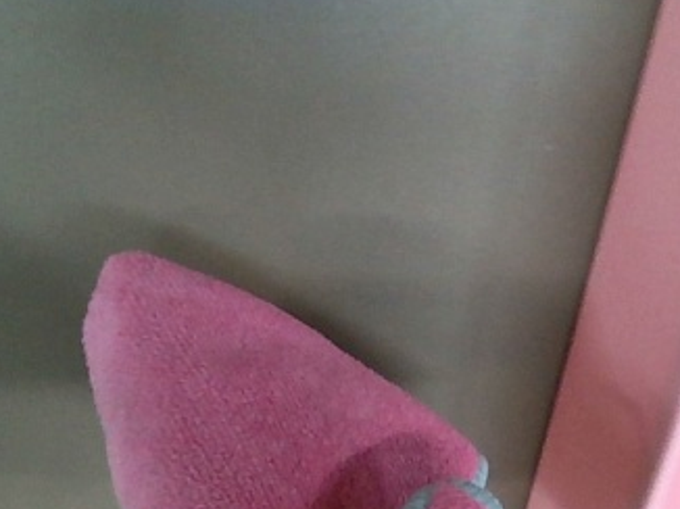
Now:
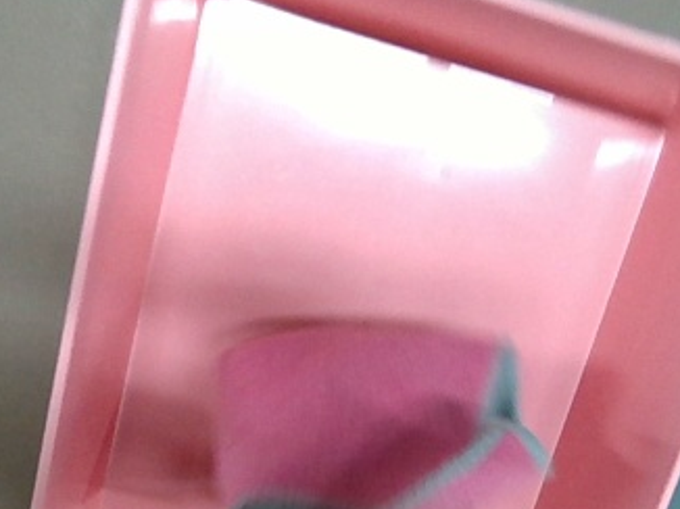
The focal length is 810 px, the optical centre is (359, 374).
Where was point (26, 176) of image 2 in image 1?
[438, 236]
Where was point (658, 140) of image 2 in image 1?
out of view
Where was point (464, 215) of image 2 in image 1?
out of view
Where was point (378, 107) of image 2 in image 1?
out of view
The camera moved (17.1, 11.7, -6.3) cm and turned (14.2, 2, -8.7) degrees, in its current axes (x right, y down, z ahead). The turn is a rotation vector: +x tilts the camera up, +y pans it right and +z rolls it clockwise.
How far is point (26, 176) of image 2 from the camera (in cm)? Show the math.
In image 1: (438, 236)
Lens distortion: small
Without the rotation = (438, 236) rotated by (-14.2, -2, 8.7) degrees = (413, 449)
Disparity in x = 413 - 26 = 387 px
Pixels from centre = 413 - 359 = 54 px
Depth = (focal length · move right - pixels from centre · move ahead) / disparity = (810 · 17.1 - 54 · (-6.3)) / 387 = (13851 - (-340.2)) / 387 = 14191.2 / 387 = 36.7 cm
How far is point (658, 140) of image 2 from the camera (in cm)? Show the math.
In image 1: out of view, so can't triangulate
Estimated depth ≈ 37.6 cm
